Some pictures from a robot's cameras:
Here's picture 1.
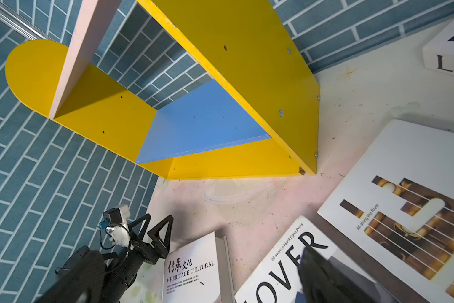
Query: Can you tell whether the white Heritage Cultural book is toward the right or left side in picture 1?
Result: right
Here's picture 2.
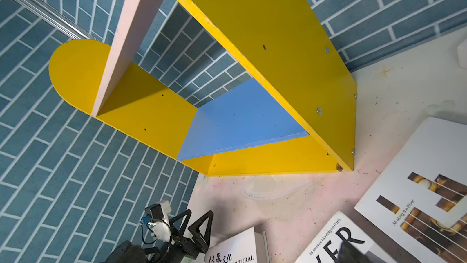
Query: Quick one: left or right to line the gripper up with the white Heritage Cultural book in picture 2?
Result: right
